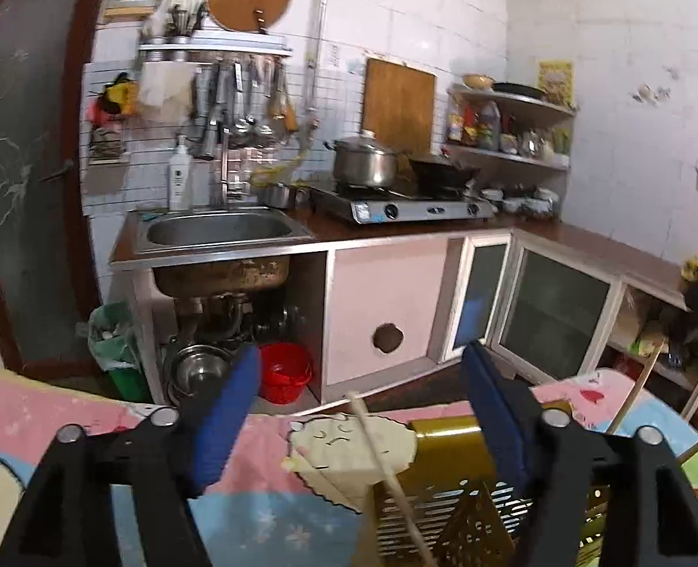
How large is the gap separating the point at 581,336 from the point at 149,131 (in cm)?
190.2

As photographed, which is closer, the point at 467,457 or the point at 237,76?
the point at 467,457

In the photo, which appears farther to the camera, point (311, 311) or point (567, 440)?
point (311, 311)

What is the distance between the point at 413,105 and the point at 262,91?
782mm

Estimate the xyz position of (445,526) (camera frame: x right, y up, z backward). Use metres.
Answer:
(0.066, -0.174, -0.202)

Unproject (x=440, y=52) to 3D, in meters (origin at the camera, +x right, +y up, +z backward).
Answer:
(0.492, 1.236, -1.574)

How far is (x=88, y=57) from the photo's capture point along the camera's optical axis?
2.773 feet

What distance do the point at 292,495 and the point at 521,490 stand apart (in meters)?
0.27

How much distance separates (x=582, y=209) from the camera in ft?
5.35

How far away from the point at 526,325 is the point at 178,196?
5.191 feet

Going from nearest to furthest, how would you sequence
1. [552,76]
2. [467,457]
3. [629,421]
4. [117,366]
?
[467,457], [629,421], [117,366], [552,76]

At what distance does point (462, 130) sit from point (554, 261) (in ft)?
2.95

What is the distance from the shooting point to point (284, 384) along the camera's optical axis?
46.01 inches

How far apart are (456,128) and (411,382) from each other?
1333mm

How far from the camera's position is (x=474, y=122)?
1.73m

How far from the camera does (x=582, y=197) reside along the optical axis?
162.1cm

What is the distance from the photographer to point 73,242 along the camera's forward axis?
110.4 cm

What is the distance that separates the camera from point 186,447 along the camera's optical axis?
7.0cm

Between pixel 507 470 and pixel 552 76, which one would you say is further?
pixel 552 76

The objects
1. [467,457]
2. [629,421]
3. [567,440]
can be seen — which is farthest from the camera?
[629,421]

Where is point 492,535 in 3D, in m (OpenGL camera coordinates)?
(0.083, -0.153, -0.160)

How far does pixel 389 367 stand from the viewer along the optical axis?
4.844 feet

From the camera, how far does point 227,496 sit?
0.26 metres
